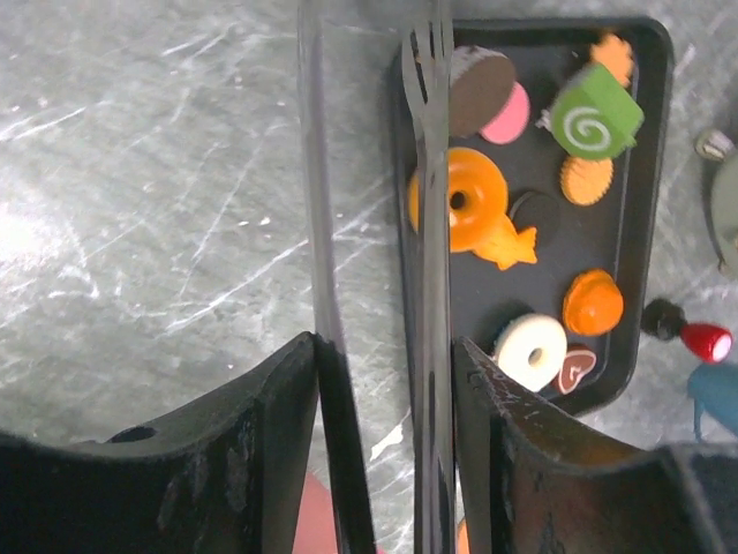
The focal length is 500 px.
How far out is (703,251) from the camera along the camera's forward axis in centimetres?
48.8

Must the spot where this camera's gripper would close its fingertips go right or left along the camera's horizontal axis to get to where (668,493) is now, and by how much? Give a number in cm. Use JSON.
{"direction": "right", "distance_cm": 1.6}

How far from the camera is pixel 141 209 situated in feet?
0.962

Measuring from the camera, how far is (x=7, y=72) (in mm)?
253

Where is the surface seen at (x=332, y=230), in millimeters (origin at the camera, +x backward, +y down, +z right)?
(-337, -31, -24)

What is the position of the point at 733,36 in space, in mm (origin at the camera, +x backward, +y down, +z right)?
(-410, -211, 319)

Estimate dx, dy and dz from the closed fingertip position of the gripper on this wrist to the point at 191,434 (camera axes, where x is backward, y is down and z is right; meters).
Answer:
(0.074, 0.005, -0.031)

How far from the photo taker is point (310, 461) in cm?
39.2

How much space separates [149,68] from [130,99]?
0.76 inches

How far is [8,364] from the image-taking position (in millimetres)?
296

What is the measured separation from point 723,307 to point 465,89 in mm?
445

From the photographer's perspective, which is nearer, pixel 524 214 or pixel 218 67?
pixel 218 67

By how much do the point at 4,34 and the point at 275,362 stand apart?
0.242 meters

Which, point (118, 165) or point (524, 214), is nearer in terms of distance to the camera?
point (118, 165)

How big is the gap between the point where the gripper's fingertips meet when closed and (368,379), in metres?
0.246

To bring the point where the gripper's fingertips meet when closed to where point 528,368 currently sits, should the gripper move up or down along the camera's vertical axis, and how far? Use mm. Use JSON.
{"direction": "down", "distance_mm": 59}

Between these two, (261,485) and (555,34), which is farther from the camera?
(555,34)

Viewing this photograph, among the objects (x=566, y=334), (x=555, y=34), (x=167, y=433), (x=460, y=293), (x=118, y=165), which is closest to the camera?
(x=167, y=433)

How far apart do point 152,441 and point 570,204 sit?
15.59 inches

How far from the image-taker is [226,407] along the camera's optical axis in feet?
0.291

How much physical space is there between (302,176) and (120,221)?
0.352 feet

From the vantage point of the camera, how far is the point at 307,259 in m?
0.338

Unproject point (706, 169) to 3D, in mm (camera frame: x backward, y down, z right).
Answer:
(-450, -103, 322)

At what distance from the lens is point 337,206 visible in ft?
1.095

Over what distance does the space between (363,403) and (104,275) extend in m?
0.204

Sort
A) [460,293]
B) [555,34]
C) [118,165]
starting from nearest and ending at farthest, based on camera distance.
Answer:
1. [118,165]
2. [555,34]
3. [460,293]

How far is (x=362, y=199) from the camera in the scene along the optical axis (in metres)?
0.338
